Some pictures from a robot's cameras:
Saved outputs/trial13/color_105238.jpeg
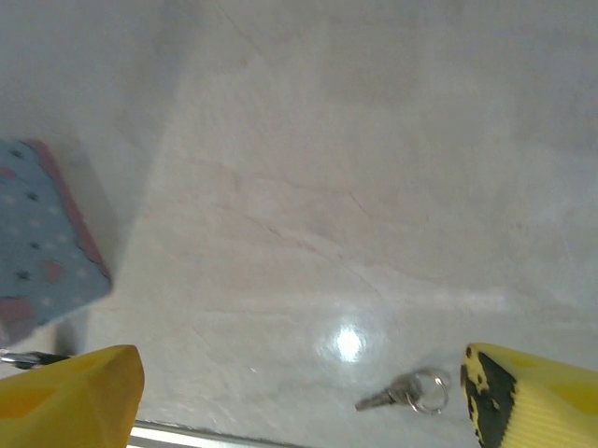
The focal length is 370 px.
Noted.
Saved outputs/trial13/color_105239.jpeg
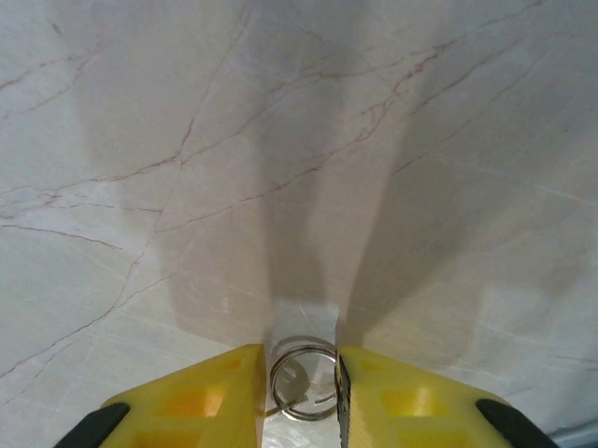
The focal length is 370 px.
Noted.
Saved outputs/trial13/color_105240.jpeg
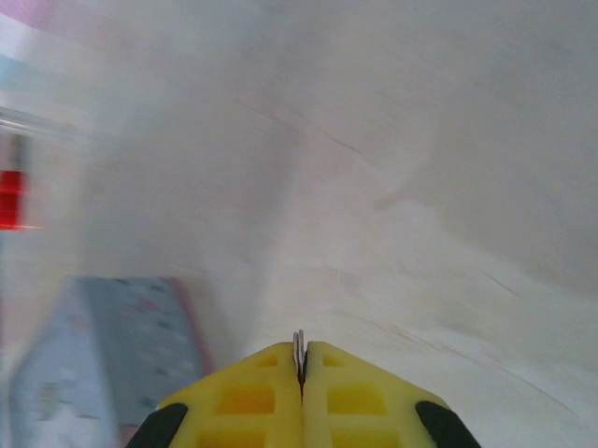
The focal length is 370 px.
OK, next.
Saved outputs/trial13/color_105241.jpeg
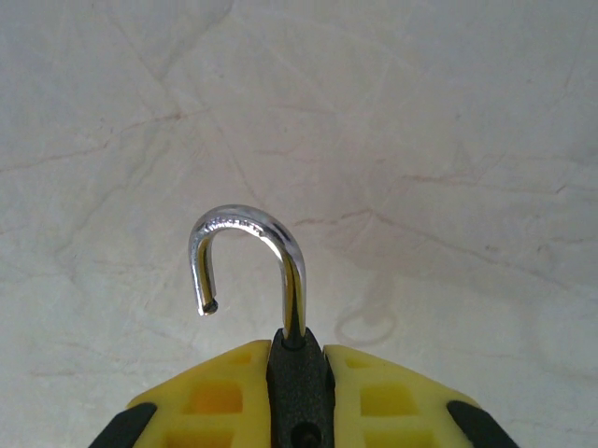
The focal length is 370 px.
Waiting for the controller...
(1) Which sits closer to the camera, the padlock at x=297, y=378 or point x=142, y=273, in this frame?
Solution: the padlock at x=297, y=378
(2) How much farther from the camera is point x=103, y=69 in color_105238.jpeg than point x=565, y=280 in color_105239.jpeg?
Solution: 5.8 inches
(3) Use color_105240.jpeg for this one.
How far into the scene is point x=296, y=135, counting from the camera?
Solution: 8.8 inches
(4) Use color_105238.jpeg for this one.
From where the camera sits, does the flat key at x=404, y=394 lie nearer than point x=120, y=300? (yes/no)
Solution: yes
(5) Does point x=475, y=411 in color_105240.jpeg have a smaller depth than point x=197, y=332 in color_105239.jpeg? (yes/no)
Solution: no
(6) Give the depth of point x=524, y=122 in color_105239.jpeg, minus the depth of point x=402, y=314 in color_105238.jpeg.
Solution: -5.0 inches
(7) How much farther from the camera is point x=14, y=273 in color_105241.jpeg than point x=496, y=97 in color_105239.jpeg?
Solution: 4.3 inches
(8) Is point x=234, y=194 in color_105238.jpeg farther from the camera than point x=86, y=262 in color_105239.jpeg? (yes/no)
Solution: yes
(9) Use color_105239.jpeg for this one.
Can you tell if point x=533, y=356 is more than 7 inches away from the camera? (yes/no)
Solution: no
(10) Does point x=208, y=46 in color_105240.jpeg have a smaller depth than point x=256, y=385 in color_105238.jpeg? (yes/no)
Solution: no
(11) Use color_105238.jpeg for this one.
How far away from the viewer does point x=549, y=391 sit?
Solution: 2.6 inches
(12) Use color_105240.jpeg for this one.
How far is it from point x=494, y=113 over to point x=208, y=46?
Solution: 8.8 inches
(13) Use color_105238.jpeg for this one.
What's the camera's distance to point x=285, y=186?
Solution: 7.9 inches
